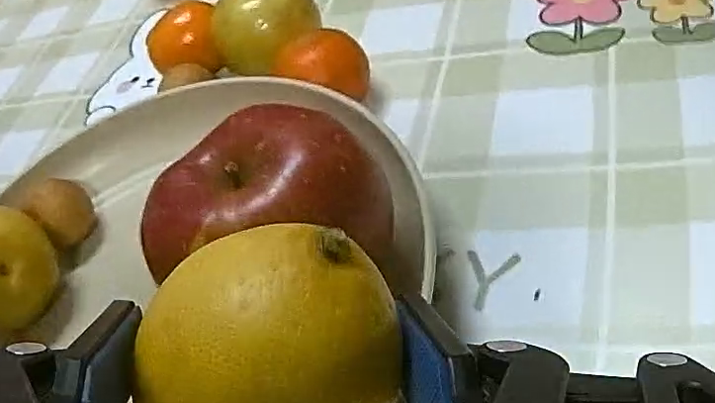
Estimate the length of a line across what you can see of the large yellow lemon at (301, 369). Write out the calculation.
Actual size ≈ 4.4 cm
Edges: (134, 369), (402, 369)
Apparent size = 402 − 134 = 268 px
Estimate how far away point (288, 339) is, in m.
0.11
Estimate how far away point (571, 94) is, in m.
0.24
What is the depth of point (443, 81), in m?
0.28
